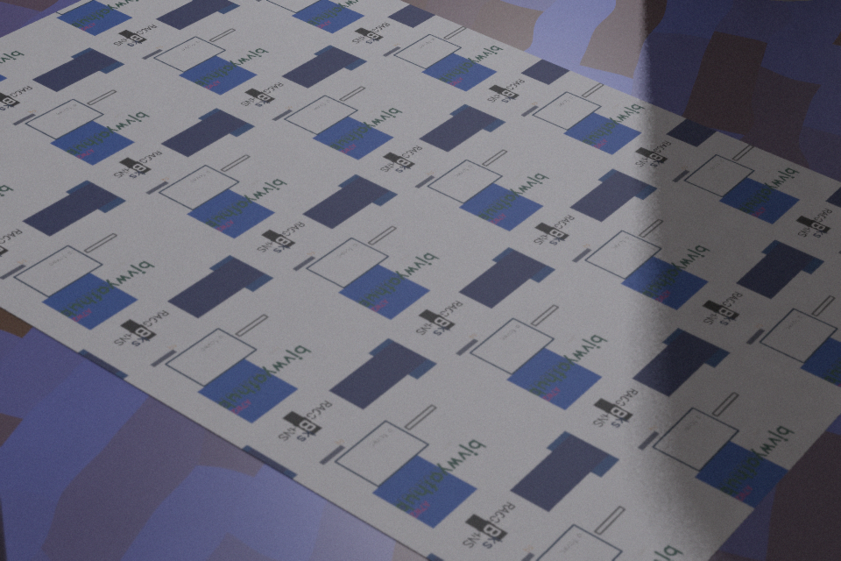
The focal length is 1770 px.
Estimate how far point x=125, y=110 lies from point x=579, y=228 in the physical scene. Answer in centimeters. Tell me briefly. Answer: The segment joining point x=579, y=228 and point x=125, y=110 has a length of 14.6 centimeters.
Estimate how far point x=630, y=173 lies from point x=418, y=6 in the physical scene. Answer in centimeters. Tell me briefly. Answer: The segment joining point x=418, y=6 and point x=630, y=173 has a length of 11.9 centimeters.
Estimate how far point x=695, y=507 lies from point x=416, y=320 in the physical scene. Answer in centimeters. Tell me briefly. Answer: The segment joining point x=416, y=320 and point x=695, y=507 has a length of 9.4 centimeters.
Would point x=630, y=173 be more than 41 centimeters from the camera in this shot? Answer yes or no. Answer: yes
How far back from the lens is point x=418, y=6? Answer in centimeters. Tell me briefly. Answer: The z-distance from the camera to point x=418, y=6 is 61.5 centimeters.
